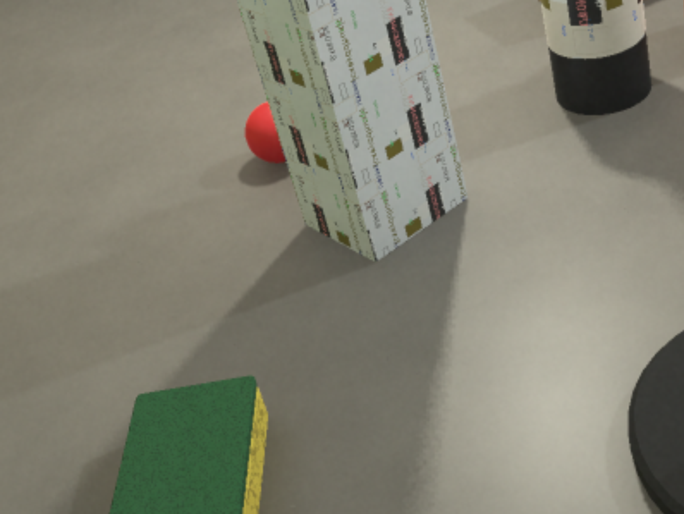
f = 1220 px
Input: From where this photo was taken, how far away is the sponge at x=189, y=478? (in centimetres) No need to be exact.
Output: 54 centimeters.
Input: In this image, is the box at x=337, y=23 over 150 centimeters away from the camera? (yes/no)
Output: No.
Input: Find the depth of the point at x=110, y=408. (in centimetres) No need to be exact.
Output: 63 centimeters.
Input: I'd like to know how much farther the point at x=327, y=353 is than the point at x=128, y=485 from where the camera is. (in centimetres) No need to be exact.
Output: 8 centimeters.
